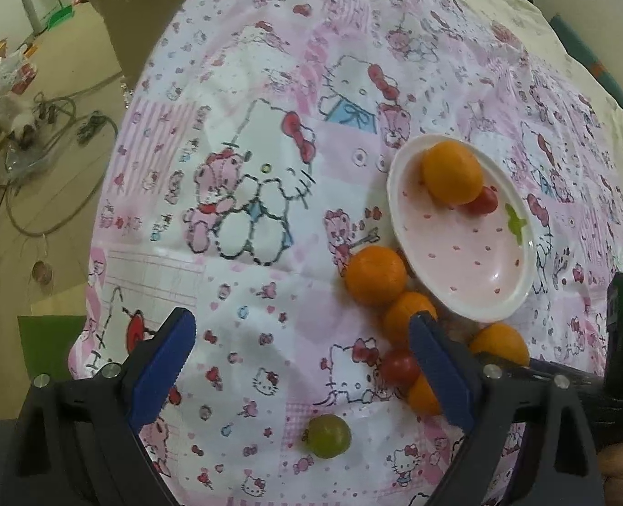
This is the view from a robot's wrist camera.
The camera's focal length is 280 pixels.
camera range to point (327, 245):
213 mm
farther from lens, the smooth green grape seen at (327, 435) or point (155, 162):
point (155, 162)
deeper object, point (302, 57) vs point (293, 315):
point (302, 57)
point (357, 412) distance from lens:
183 mm
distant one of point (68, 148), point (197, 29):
point (68, 148)
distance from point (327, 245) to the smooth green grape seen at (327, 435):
138 mm
